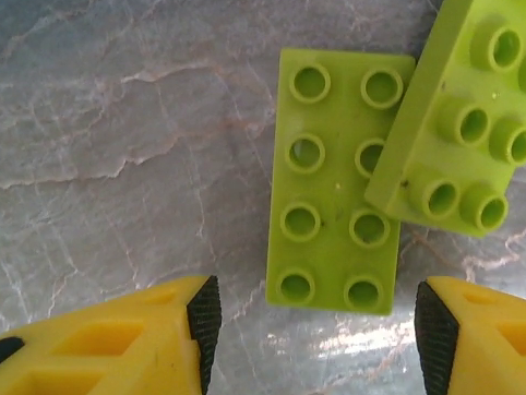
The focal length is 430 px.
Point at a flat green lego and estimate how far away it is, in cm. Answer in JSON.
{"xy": [335, 180], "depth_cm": 10.1}
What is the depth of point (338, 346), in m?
0.117
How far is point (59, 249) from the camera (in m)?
0.119
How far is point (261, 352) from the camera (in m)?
0.119
